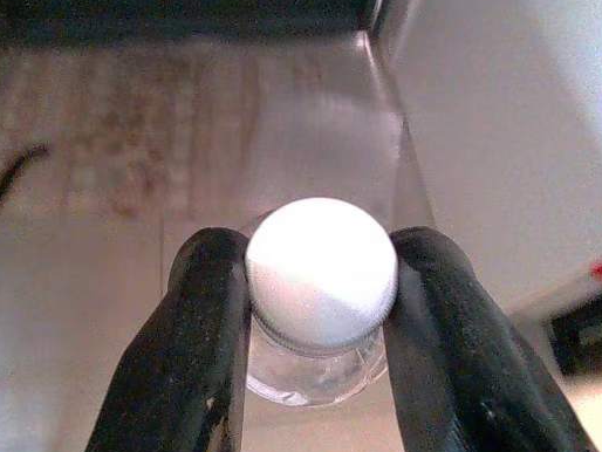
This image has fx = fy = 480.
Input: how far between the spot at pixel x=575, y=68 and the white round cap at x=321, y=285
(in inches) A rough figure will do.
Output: About 22 inches, straight-line.
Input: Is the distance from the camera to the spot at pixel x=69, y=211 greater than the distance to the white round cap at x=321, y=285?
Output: Yep
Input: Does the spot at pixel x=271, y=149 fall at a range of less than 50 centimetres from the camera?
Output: Nope
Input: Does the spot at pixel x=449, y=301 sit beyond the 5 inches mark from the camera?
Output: Nope
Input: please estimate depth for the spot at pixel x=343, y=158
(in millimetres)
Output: Roughly 905 millimetres from the viewpoint.
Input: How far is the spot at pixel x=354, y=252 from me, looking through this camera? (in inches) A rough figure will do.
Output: 3 inches or so.
